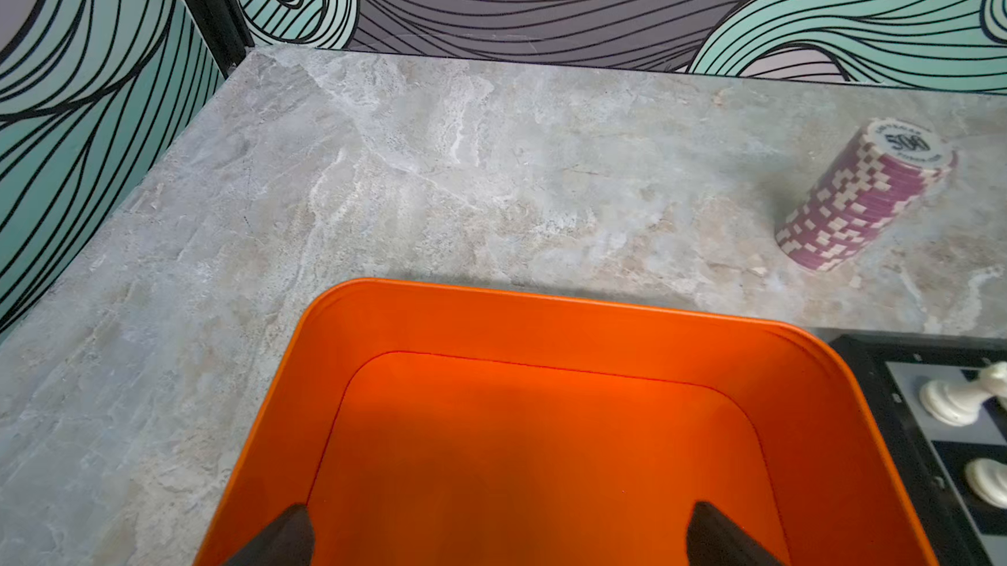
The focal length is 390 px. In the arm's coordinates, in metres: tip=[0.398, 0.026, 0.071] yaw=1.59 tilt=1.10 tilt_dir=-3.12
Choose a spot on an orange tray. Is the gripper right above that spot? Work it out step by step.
Orange tray: pixel (501, 439)
Spot straight below the gripper: (494, 550)
Offset right in the image ≈ 0.003 m
Offset up in the image ≈ 0.038 m
Image right, in the arm's axes = (cos(yaw), sin(yaw)) = (cos(1.59), sin(1.59)) = (-0.019, 1.000)
Image up, in the arm's axes = (-sin(yaw), cos(yaw)) = (-1.000, -0.019)
Move = offset right * image right + offset up * image up = 0.003 * (-0.019, 1.000) + 0.038 * (-1.000, -0.019) = (-0.038, 0.002) m
Goal = tip + move = (0.398, 0.026) + (-0.038, 0.002) = (0.360, 0.028) m
Length of the move = sqrt((-0.038)^2 + 0.002^2) = 0.038 m
Lined up (within 0.02 m)? 0.038 >= 0.02, so no
